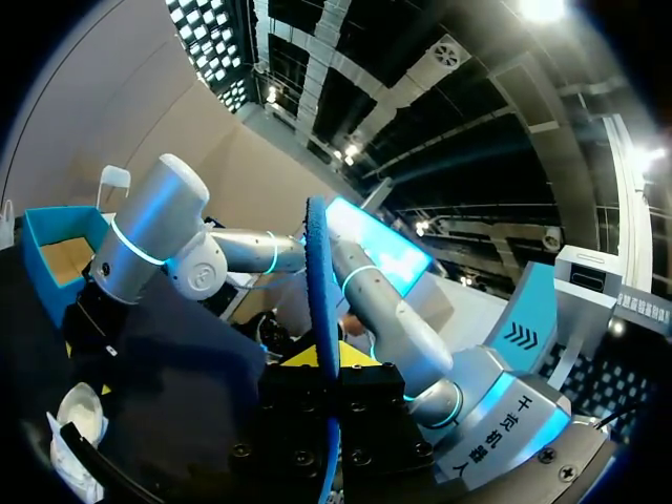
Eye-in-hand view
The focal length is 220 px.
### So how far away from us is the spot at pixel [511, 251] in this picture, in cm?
562

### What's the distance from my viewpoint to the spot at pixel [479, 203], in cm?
544

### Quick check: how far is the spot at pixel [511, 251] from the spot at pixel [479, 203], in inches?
84

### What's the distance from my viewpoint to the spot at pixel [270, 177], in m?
2.20

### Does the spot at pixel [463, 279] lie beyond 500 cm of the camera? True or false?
true

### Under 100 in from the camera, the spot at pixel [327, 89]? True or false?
false

